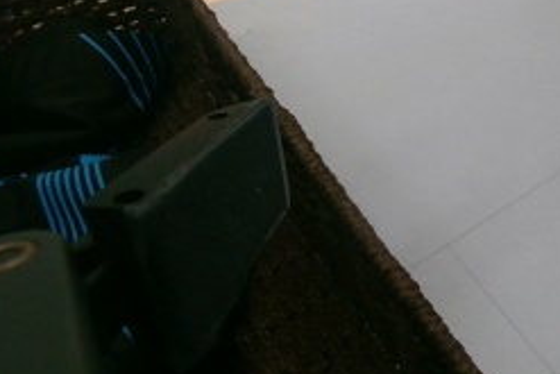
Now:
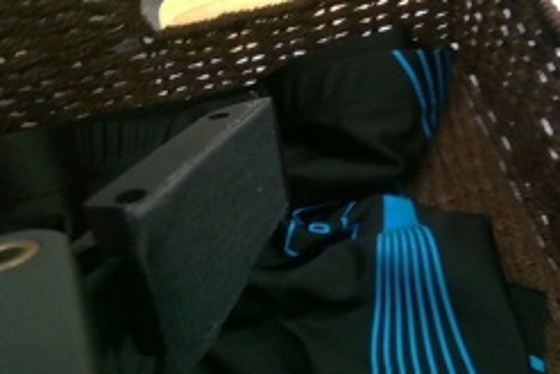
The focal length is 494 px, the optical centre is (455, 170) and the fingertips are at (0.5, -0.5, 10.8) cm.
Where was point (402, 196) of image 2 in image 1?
[102, 153]
